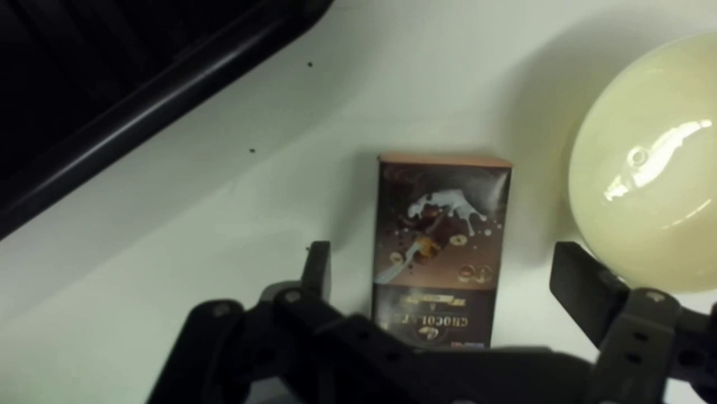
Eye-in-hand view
Question: How far off is the tray located at (167, 100) from whoever took this picture? Reply in plain English.
Answer: The distance from the camera to the tray located at (167, 100) is 135 mm.

Question: From the box located at (439, 224), how far is the bowl located at (661, 151)? Reply in plain English.
Answer: The segment joining the box located at (439, 224) and the bowl located at (661, 151) has a length of 87 mm.

Question: In this photo, does pixel (305, 112) lie less than 100 mm from the point the shot was taken from?
Answer: No

Question: Pixel (486, 367) is how far from the camera? Reply in plain English.
Answer: Pixel (486, 367) sits 91 mm from the camera.

Question: Need depth of the table located at (426, 123) from the camera. Reply in plain English.
Answer: The table located at (426, 123) has a depth from the camera of 159 mm.

Question: Estimate the distance between the camera and the bowl located at (661, 151). Reply in plain English.
Answer: The depth of the bowl located at (661, 151) is 151 mm.

Question: How far away does the box located at (439, 224) sit from the point where this was shot? Reply in plain English.
Answer: The photo places the box located at (439, 224) at a depth of 144 mm.

Question: Can you tell how far pixel (588, 367) is from the camera? Reply in plain English.
Answer: The photo places pixel (588, 367) at a depth of 86 mm.

